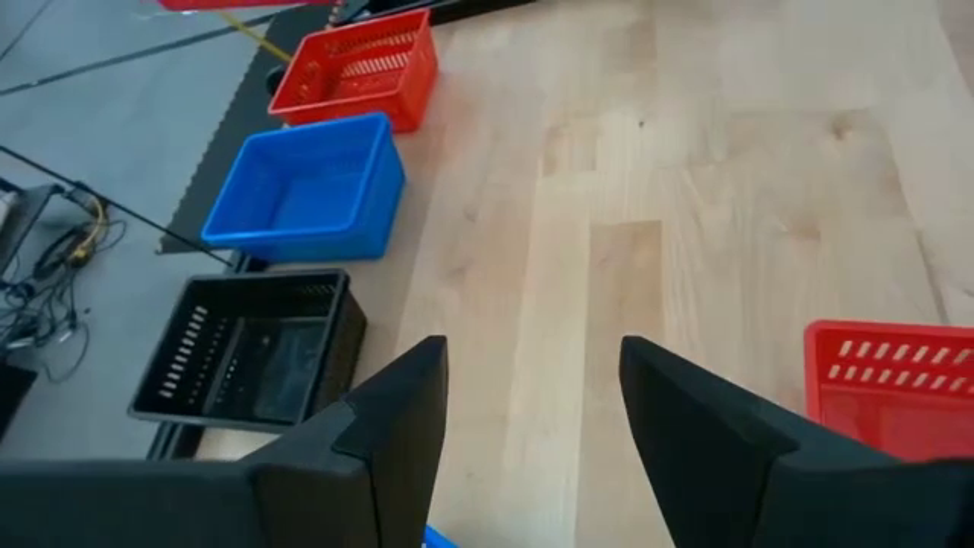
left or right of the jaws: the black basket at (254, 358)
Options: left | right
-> left
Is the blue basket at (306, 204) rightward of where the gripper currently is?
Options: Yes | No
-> No
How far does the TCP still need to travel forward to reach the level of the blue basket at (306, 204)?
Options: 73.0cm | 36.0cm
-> 36.0cm
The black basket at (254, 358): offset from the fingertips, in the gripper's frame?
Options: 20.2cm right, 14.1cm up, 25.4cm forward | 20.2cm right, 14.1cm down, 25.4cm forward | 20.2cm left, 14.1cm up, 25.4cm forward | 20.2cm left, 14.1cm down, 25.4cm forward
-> 20.2cm left, 14.1cm down, 25.4cm forward
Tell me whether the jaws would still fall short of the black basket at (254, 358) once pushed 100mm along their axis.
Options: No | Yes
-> Yes
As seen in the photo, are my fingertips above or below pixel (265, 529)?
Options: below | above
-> above
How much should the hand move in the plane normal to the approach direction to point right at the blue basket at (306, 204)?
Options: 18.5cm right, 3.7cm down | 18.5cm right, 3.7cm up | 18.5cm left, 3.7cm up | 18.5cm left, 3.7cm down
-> 18.5cm left, 3.7cm down
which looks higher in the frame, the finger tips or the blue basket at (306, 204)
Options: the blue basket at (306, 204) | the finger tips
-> the blue basket at (306, 204)
